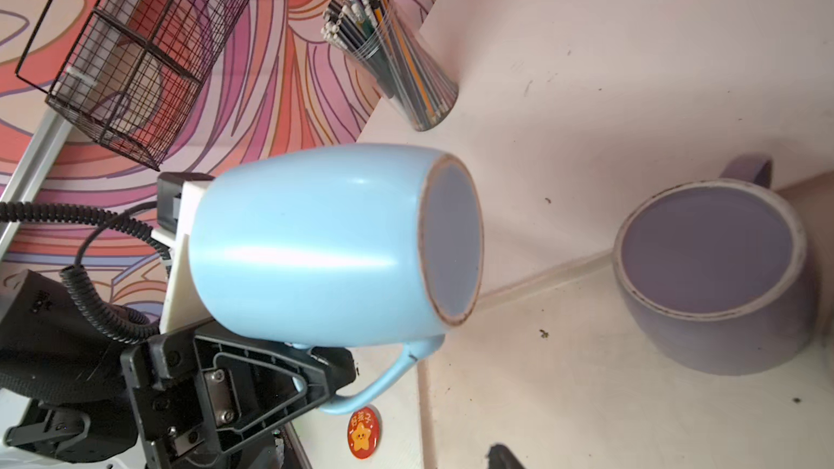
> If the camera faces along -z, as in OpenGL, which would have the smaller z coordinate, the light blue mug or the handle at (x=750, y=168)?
the handle
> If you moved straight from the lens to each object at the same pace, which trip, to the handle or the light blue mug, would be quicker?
the light blue mug
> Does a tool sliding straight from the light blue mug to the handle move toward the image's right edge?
yes
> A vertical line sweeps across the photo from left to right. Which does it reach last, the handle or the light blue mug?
the handle
